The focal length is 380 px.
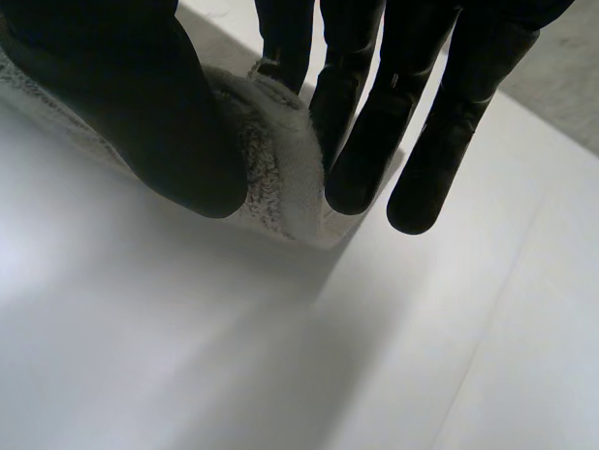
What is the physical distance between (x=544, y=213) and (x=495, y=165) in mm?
94

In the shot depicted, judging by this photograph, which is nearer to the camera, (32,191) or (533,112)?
(32,191)

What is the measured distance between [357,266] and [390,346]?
9.1 centimetres

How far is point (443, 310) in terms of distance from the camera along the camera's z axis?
43.2 cm

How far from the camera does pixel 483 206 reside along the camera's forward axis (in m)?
0.514

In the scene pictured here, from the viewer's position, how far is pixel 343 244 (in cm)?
43.3

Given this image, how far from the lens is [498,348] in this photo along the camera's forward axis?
1.416 feet

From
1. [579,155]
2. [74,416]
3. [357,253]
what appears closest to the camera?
[74,416]

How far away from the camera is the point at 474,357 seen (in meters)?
0.420

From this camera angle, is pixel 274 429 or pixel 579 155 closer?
pixel 274 429

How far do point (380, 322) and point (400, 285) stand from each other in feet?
0.164

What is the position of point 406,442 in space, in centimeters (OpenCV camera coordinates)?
(10.3, 20.9, 36.7)

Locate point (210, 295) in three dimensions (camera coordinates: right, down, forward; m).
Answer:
(-0.088, 0.070, 0.379)

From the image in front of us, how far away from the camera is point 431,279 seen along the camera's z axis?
0.443 meters

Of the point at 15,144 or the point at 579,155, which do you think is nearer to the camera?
the point at 15,144

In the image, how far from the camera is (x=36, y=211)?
378mm

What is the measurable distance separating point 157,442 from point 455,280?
0.352 metres

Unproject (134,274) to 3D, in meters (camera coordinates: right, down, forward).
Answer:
(-0.162, 0.049, 0.372)

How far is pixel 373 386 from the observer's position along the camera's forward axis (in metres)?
0.381

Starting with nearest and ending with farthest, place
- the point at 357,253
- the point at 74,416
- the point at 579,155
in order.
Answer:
the point at 74,416, the point at 357,253, the point at 579,155

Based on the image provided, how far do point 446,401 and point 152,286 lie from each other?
0.319m

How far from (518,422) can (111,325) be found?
0.423m

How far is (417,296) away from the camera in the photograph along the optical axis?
1.411 feet
